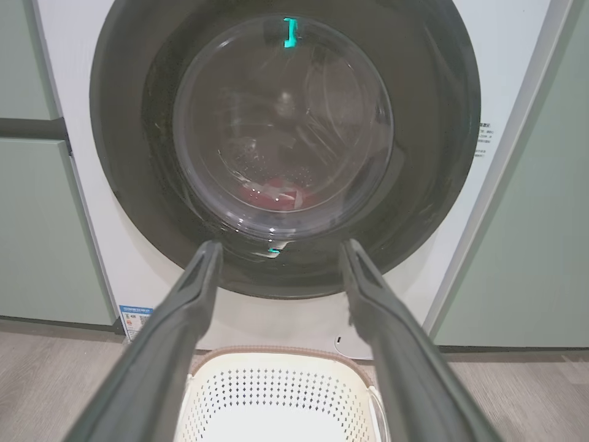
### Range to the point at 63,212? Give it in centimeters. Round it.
~48 cm.

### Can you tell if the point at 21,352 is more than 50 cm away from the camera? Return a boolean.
True

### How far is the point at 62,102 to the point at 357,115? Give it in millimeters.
~390 mm.

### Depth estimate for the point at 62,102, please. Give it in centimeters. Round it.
~38 cm.

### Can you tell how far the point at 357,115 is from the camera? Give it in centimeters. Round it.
~40 cm.

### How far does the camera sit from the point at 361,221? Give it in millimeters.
~454 mm.

